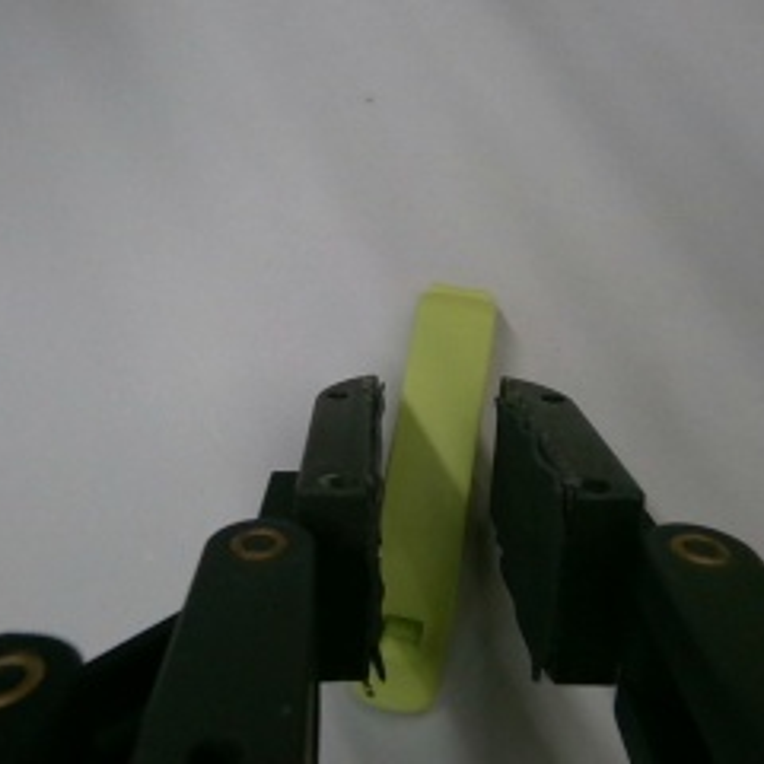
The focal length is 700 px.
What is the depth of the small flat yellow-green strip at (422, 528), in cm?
9.5
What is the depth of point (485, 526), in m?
0.094
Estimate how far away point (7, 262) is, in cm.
13.3
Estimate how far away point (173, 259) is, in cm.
13.1
